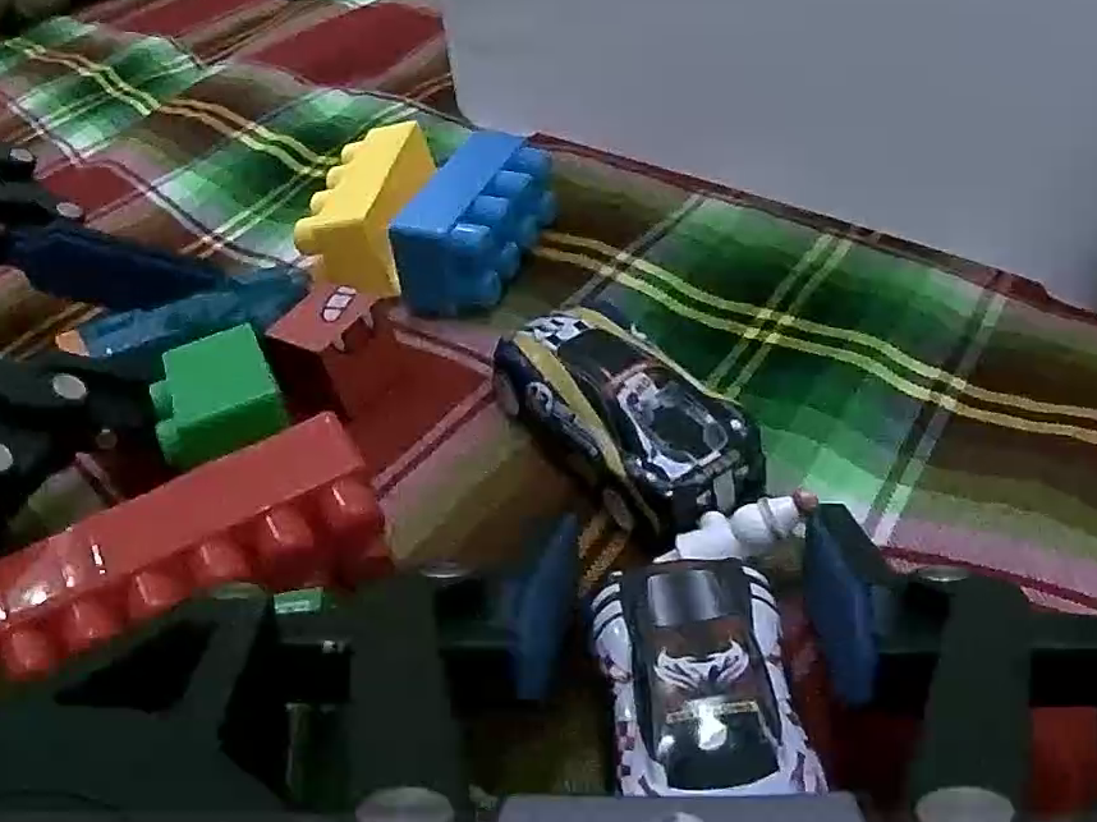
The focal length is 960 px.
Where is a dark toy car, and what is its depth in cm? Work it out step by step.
Position in the image: (628, 416)
Edges: (576, 478), (681, 367)
Size in pixels = sqrt((681 - 576)^2 + (478 - 367)^2) = 153 px
True size: about 2.8 cm
Distance = focal length * true size / size in pixels = 960 * 2.8 / 153 = 17.6 cm
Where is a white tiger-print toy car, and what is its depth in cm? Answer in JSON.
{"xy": [705, 680], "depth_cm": 11.0}
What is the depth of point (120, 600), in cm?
12.4
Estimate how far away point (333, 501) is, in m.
0.143
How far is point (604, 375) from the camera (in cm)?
17.7
